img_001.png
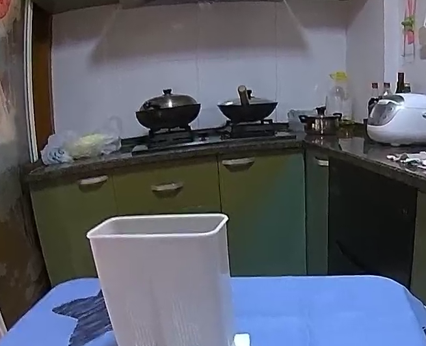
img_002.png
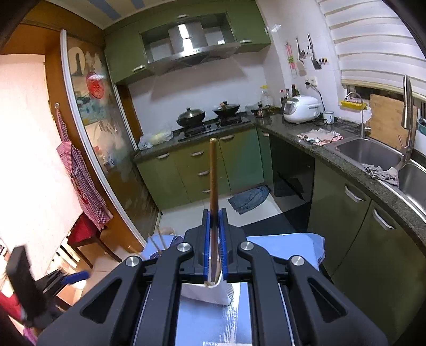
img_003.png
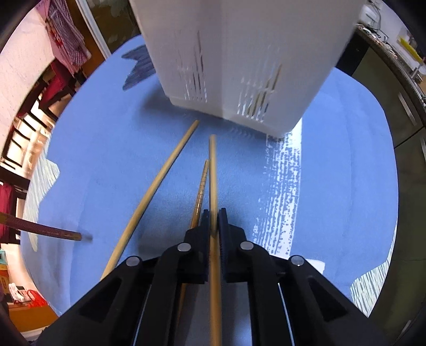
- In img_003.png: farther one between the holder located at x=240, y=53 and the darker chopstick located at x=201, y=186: The darker chopstick.
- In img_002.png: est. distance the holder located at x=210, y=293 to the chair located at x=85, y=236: 152 cm.
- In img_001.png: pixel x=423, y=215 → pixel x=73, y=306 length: 84 cm.
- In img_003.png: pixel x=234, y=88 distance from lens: 11 cm.
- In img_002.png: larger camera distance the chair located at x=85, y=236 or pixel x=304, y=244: The chair located at x=85, y=236.
